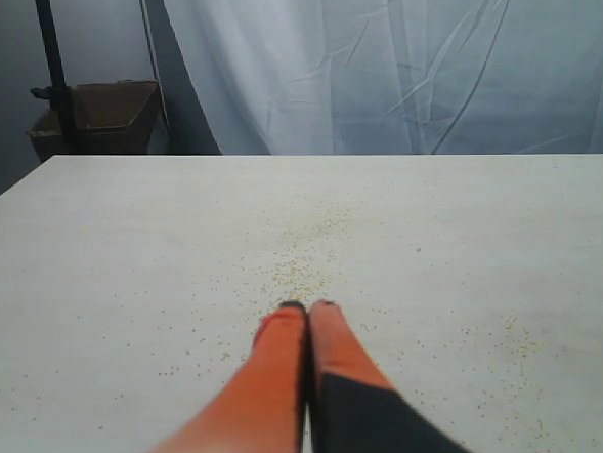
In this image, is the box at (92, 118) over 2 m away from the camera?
no
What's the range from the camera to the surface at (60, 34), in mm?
1064 mm.
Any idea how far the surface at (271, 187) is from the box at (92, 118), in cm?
65.4 cm
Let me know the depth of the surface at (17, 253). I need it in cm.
I'd estimate 53.6 cm.
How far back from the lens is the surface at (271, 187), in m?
0.650 m or so.
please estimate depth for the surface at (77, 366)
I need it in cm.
Looks like 39.5 cm.
